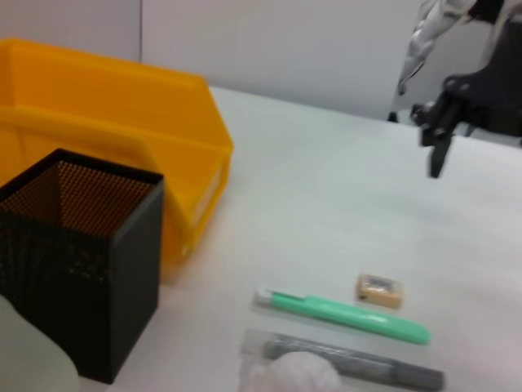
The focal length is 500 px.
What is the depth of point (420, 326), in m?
0.363
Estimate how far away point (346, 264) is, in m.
0.433
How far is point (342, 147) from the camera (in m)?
0.644
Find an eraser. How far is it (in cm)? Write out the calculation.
Location: (379, 289)
Edge pixels: (356, 286), (402, 297)
Size in pixels = sqrt((402 - 356)**2 + (297 - 286)**2) = 47 px
Physical size ~ 3.5 cm
Depth = focal length * physical size / size in pixels = 500 * 3.5 / 47 = 37.2 cm
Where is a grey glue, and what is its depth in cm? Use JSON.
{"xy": [359, 364], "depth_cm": 32.2}
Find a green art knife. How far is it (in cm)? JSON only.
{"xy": [342, 315], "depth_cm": 36.3}
